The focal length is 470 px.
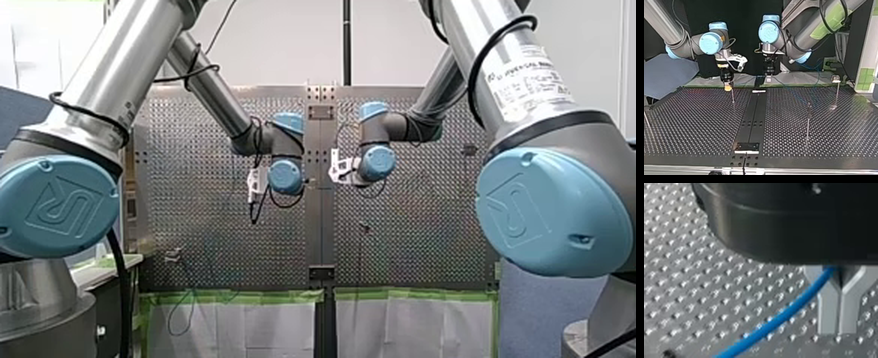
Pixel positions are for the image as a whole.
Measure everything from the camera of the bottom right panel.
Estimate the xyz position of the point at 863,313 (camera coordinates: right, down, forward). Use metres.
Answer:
(0.094, 0.040, 0.426)

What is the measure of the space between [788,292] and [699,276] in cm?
8.7

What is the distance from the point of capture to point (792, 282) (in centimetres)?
45.3

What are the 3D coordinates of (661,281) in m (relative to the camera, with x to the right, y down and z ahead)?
(-0.091, 0.010, 0.448)

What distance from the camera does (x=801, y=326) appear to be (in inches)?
16.20

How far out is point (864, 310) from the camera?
1.410 ft

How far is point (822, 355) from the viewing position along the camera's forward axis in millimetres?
387

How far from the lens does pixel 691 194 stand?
0.558 m

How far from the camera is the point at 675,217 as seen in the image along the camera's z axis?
0.522 m

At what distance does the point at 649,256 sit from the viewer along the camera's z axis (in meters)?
0.474

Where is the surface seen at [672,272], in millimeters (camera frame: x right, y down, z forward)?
(-83, 2, 458)

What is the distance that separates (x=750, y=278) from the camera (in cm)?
45.5

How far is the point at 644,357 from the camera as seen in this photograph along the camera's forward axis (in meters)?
0.380
